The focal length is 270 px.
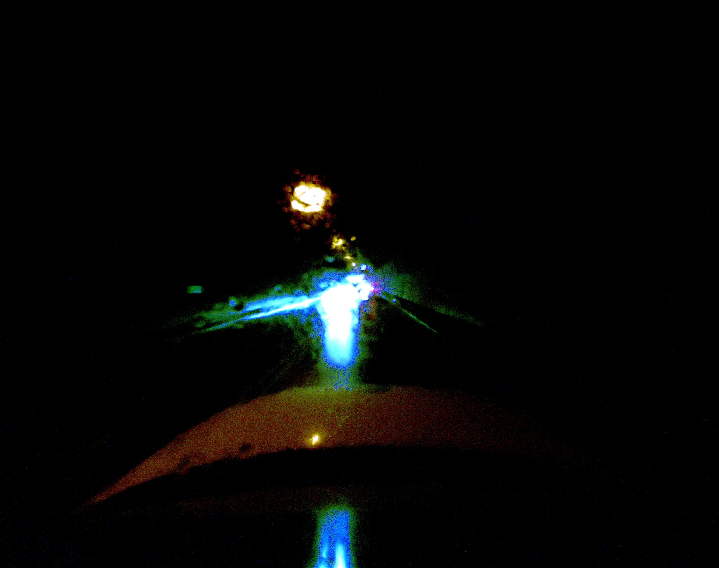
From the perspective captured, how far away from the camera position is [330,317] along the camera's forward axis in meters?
12.3

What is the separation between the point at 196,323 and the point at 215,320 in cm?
111

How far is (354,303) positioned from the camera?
28675mm

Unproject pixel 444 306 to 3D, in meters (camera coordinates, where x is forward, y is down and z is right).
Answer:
(11.83, 1.02, 3.54)

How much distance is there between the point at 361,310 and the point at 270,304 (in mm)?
11885

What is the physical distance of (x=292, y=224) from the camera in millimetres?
15192

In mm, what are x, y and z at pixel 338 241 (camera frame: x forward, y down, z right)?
(21418, -3244, -2087)

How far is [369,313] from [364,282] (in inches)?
131

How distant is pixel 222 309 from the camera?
41.6ft

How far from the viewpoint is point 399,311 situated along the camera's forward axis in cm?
1519

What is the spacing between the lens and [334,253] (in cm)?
3060

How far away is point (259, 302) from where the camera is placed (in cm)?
1643

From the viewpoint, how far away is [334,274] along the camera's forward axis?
2833 inches

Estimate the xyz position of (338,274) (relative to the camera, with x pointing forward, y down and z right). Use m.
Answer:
(72.24, -1.99, -7.15)

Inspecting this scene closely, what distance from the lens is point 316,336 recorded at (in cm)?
801
